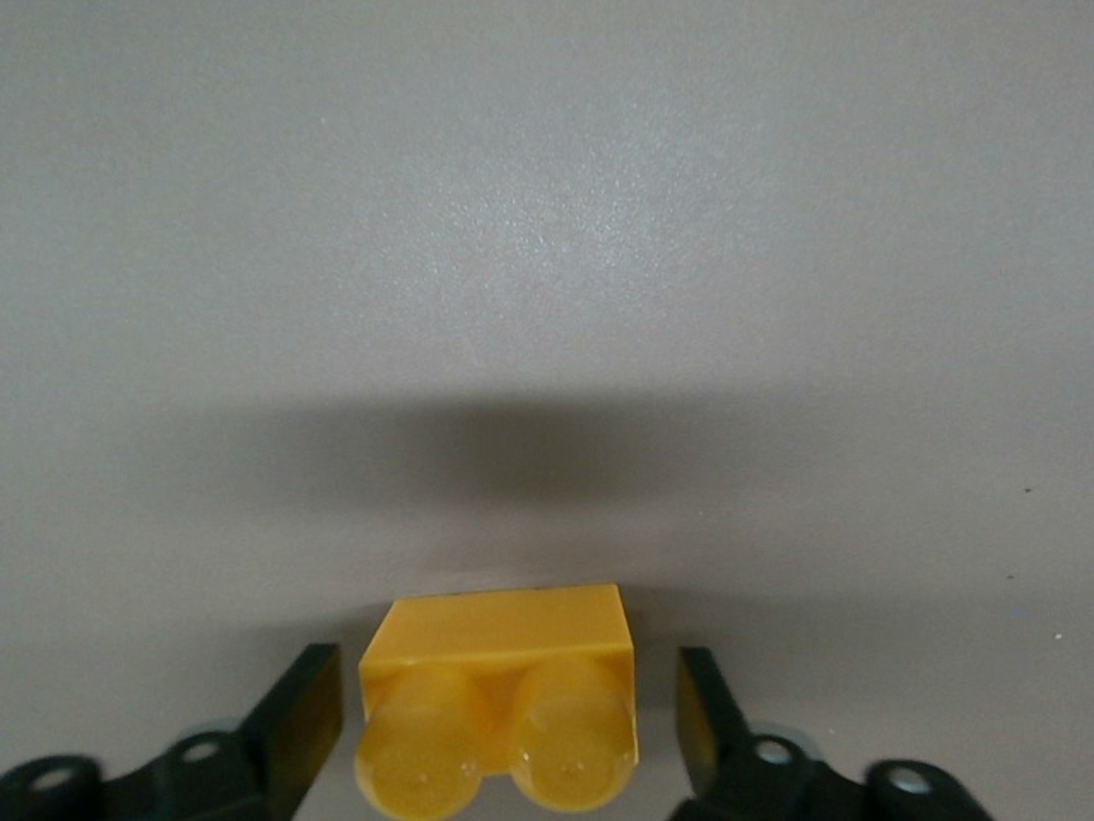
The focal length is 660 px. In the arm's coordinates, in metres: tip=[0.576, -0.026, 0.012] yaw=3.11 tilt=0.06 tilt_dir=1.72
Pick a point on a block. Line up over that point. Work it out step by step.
Block: pixel (508, 702)
Going straight down, the gripper lands at: (510, 668)
Error right in the image ~ 0.000 m
Error up in the image ~ 0.000 m
Image right, in the arm's axes = (cos(yaw), sin(yaw)) = (cos(3.11), sin(3.11)) = (-1.000, 0.032)
Image up, in the arm's axes = (-sin(yaw), cos(yaw)) = (-0.032, -1.000)
Move = error right * image right + error up * image up = 0.000 * (-1.000, 0.032) + 0.000 * (-0.032, -1.000) = (0.000, 0.000) m
Target = tip + move = (0.576, -0.026) + (0.000, 0.000) = (0.576, -0.026) m
Distance to move = sqrt(0.000**2 + 0.000**2) = 0.000 m
Lined up already (within 0.02 m)? 0.000 < 0.02, so yes
